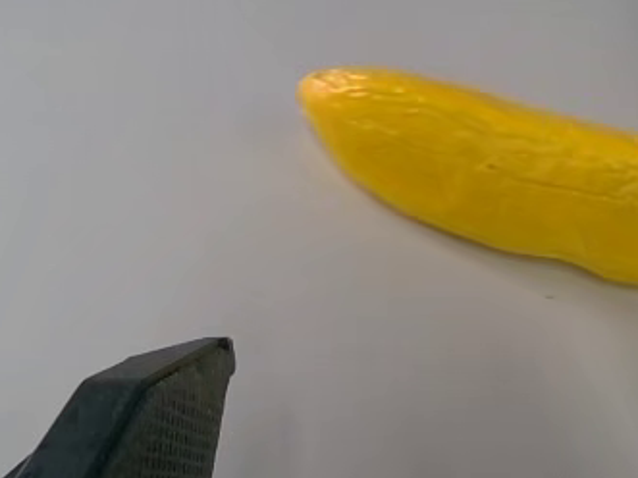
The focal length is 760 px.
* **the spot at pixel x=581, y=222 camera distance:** 16.1 cm.
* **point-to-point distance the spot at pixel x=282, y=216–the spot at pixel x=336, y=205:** 1.3 cm.
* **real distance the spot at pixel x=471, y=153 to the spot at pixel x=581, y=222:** 2.8 cm.
